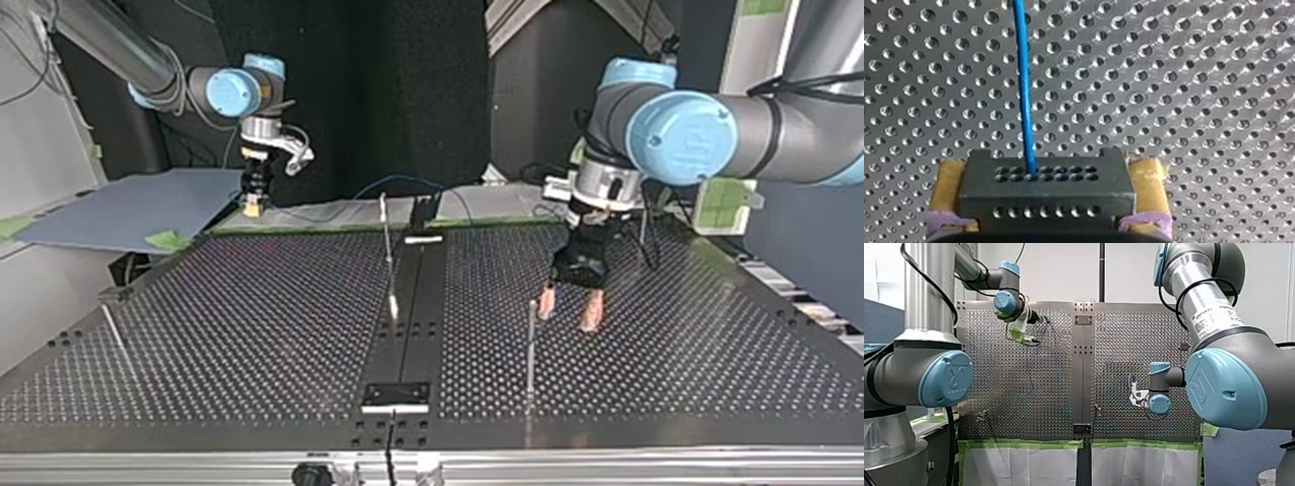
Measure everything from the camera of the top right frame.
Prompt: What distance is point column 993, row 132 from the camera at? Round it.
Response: Maybe 36 cm.

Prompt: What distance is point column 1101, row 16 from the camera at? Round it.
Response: Maybe 30 cm.

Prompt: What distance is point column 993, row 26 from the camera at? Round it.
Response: Maybe 31 cm.

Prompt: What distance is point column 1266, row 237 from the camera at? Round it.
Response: Maybe 45 cm.

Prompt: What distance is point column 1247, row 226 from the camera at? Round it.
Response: Maybe 44 cm.

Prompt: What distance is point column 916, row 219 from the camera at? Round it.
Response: Maybe 43 cm.

